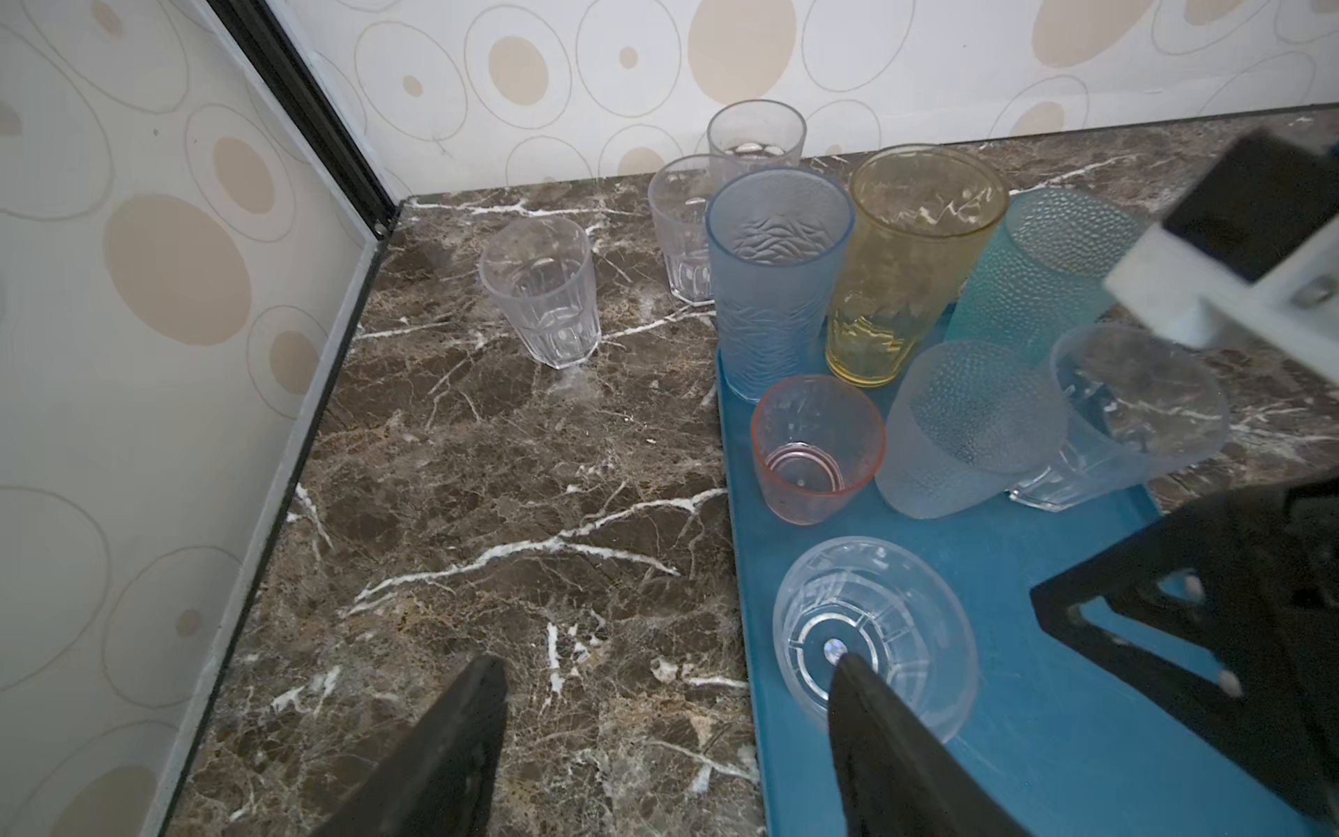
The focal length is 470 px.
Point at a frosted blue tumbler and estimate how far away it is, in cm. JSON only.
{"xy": [778, 216], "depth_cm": 29.9}
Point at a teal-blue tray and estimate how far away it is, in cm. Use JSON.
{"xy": [1067, 745], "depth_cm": 25.2}
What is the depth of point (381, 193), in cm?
55.8
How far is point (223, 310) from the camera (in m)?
0.394
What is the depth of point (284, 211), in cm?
46.2
